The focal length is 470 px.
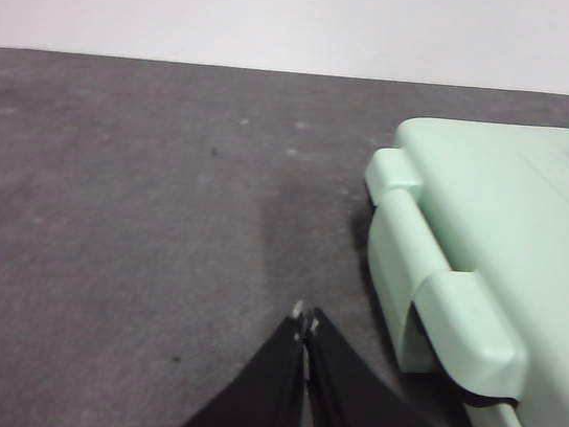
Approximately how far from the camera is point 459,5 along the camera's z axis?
66.0 centimetres

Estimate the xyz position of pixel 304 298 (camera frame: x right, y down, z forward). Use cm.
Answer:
(1.3, 5.4, 30.3)

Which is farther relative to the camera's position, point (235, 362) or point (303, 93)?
point (303, 93)

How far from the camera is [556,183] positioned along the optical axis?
0.887ft

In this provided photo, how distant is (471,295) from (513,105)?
1.862 feet

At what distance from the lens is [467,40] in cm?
69.0

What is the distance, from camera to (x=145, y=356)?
0.26m

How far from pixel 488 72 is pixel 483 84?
0.02 meters

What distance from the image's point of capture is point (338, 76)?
699 mm

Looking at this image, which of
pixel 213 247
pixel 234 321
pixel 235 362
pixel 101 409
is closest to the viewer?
pixel 101 409

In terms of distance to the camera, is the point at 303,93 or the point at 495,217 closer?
the point at 495,217

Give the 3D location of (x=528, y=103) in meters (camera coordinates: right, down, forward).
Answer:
(0.360, -0.163, 0.687)

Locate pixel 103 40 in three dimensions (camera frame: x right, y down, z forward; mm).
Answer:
(-245, -234, 656)

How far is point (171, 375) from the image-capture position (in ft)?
0.81

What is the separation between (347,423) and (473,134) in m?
0.29

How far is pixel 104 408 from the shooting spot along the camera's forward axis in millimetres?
230

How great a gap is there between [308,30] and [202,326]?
0.51m

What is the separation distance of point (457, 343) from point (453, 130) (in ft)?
0.62

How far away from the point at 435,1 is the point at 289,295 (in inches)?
21.07

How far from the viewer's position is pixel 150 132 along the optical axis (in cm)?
48.0

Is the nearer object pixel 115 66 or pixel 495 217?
pixel 495 217

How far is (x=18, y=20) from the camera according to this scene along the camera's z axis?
634mm

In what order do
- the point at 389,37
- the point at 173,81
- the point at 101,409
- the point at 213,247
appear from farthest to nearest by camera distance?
the point at 389,37, the point at 173,81, the point at 213,247, the point at 101,409
